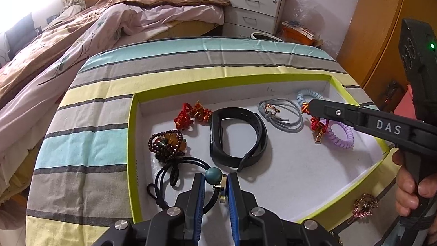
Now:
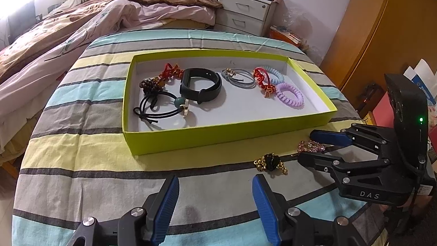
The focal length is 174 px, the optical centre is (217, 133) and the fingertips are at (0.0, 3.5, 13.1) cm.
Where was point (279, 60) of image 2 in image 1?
[321, 80]
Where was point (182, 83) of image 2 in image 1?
[213, 142]
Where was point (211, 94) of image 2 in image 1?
[256, 158]
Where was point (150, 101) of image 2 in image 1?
[169, 171]
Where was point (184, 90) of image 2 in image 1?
[218, 154]
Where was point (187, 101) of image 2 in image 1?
[224, 175]
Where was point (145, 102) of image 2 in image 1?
[162, 176]
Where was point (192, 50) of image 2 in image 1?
[215, 74]
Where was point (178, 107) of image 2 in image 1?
[213, 187]
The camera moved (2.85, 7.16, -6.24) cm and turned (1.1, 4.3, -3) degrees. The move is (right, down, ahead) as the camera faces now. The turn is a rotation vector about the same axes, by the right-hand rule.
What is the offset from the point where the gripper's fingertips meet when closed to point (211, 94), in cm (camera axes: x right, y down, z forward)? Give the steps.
In image 1: (256, 158)
Lens distortion: small
Corrected for the turn = (256, 158) rotated by (-1.1, -4.3, 3) degrees = (241, 163)
Shift in y = 163 - 94 = 69 px
Pixels from centre = 163 - 133 = 30 px
Depth = (focal length · move down - pixels from centre · move ahead) / shift = (174 · 7.16 - 30 · (-6.24)) / 69 = (1245.84 - (-187.2)) / 69 = 1433.04 / 69 = 20.8 cm
Right of the camera = (x - centre x) · depth / focal length = (211 - 217) · 20.8 / 174 = -0.7 cm
Down from the camera = (y - centre y) · depth / focal length = (94 - 133) · 20.8 / 174 = -4.7 cm
Offset = (right, down, depth) - fingertips = (-0.7, -4.7, 20.8) - (0.0, 3.5, 13.1) = (-0.7, -8.2, 7.7) cm
Between the fingers? no
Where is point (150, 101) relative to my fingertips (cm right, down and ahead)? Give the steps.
In image 1: (169, 171)
Lens distortion: small
Corrected for the turn = (169, 171) rotated by (-1.1, -4.3, 3) degrees = (152, 173)
Shift in y = 173 - 101 = 72 px
Pixels from centre = 173 - 133 = 40 px
Depth = (focal length · move down - pixels from centre · move ahead) / shift = (174 · 7.16 - 40 · (-6.24)) / 72 = (1245.84 - (-249.6)) / 72 = 1495.44 / 72 = 20.8 cm
Right of the camera ≈ -8.5 cm
Down from the camera ≈ -4.1 cm
Offset = (right, down, depth) - fingertips = (-8.5, -4.1, 20.8) - (0.0, 3.5, 13.1) = (-8.5, -7.6, 7.7) cm
Between the fingers? no
